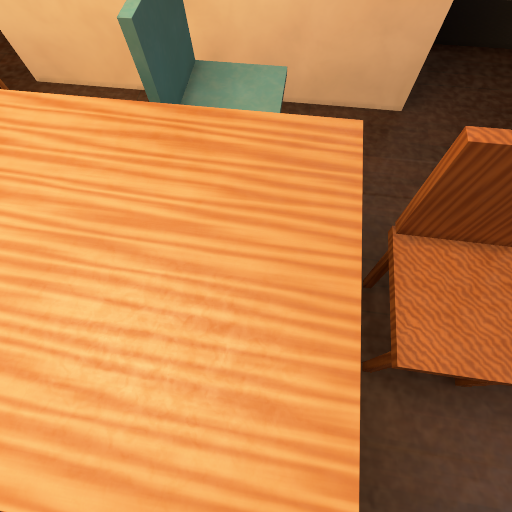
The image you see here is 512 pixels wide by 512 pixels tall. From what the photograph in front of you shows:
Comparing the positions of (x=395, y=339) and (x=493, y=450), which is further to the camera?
(x=493, y=450)

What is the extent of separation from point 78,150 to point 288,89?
59.40 inches

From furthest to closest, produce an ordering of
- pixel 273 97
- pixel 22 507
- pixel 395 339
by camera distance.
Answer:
pixel 273 97 > pixel 395 339 > pixel 22 507

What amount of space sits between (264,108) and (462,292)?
3.596 feet

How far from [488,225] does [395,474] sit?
101.2 cm

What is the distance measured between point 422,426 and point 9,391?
1.45 meters

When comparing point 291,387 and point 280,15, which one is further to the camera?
point 280,15

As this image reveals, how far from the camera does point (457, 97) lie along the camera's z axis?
6.929 feet

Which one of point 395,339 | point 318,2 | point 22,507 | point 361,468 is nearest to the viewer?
point 22,507

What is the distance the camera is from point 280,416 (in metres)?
0.67

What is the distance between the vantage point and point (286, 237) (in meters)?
0.85

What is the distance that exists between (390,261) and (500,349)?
1.356ft

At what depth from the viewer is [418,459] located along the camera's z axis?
1.26 m

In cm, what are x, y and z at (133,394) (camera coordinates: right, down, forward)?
(-27.3, 30.9, 69.7)

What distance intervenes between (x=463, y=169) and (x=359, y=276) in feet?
1.28

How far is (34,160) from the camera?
99.1 centimetres

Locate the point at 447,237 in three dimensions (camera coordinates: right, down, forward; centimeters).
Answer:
(68.0, -6.6, 111.1)

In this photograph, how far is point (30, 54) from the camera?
210.1cm

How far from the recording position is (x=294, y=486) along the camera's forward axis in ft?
2.03

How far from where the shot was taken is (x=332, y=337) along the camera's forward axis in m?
0.74

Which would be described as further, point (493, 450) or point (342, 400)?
point (493, 450)

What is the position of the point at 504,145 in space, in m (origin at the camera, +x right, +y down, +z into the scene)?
(0.579, -0.257, 0.728)

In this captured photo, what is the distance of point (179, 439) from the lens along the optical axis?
0.66 m
